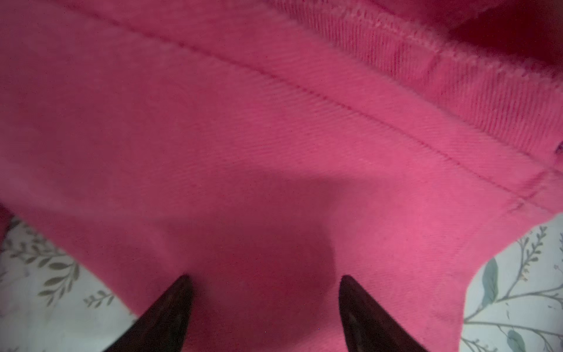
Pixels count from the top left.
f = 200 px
Up/down to aim the gripper at the pink trousers at 274,122 (camera frame) = up
